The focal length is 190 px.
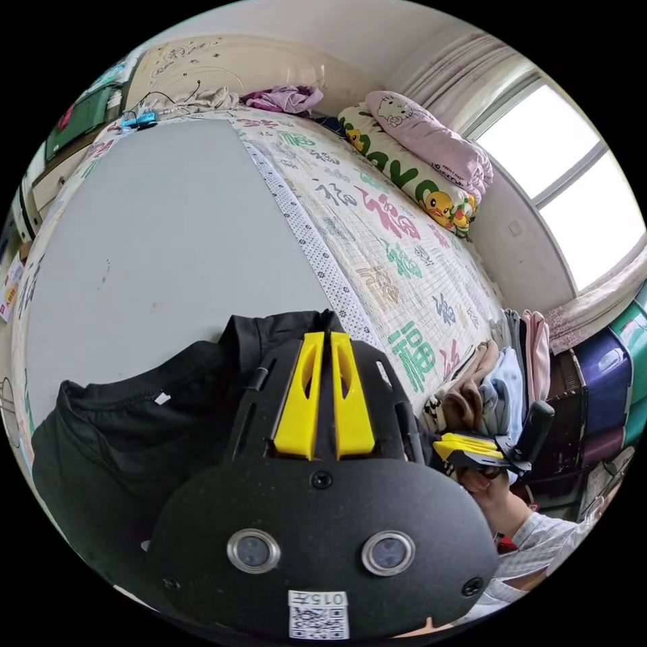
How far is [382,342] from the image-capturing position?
280 mm

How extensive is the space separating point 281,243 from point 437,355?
1.137ft

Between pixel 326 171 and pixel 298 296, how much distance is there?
499 millimetres

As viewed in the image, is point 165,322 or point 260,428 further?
point 165,322

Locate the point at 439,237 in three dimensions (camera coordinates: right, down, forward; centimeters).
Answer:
(50.3, -38.3, 69.2)

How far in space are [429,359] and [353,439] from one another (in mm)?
318

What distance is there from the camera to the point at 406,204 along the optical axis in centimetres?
68.1

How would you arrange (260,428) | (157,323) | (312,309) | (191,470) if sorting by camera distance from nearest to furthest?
1. (260,428)
2. (191,470)
3. (157,323)
4. (312,309)

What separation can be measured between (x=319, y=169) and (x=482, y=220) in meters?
1.361

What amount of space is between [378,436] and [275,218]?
1.105ft

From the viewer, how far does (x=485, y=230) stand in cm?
101.1

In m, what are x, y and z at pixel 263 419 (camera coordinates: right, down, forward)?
(-0.024, 0.038, 0.068)

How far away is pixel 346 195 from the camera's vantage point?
0.453 metres

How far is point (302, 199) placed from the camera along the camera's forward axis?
0.356 m

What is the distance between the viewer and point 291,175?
39.2 cm

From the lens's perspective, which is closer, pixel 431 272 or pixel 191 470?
pixel 191 470

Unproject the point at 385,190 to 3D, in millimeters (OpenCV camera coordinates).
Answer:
(249, -545, 641)

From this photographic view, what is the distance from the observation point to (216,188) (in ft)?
0.879

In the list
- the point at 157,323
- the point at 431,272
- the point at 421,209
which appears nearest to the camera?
the point at 157,323

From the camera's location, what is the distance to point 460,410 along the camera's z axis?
0.241 meters

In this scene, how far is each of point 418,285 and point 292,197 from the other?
33.7 cm

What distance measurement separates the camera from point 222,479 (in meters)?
0.042

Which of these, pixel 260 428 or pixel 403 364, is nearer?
pixel 260 428
